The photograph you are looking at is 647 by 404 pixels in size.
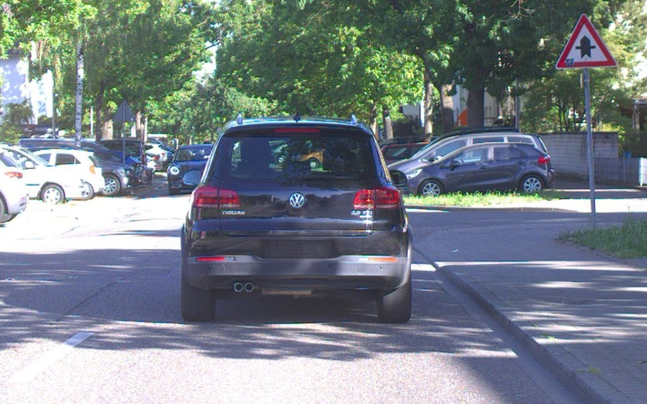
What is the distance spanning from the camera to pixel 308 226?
1422cm

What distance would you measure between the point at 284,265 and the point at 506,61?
143 ft

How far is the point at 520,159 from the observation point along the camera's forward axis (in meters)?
49.1

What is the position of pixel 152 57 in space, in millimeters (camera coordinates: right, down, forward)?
(-5913, -4971, 66156)

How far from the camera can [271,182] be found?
14.3m

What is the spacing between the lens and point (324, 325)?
15.2m

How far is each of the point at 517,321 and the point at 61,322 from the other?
3619 mm

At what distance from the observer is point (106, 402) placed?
10.7 meters

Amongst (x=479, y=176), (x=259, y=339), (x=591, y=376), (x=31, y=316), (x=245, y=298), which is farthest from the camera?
(x=479, y=176)

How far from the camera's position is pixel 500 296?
17.1 m

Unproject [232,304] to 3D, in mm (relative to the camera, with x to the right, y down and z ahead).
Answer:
(-701, 782, 14820)

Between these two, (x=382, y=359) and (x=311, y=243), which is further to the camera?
(x=311, y=243)

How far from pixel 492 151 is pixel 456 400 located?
38330mm

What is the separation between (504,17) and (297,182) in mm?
40418

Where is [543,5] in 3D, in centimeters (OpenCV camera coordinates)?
(621, -550, 5448)

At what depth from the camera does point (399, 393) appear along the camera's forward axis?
1130cm

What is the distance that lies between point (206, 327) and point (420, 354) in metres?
2.27

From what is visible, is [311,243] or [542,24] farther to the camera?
[542,24]

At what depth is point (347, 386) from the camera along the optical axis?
1141cm

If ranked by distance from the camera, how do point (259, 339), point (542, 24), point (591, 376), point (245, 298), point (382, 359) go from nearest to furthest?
point (591, 376), point (382, 359), point (259, 339), point (245, 298), point (542, 24)

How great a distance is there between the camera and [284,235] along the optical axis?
46.7ft

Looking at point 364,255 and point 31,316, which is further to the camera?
point 31,316

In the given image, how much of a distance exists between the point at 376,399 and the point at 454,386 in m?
0.78
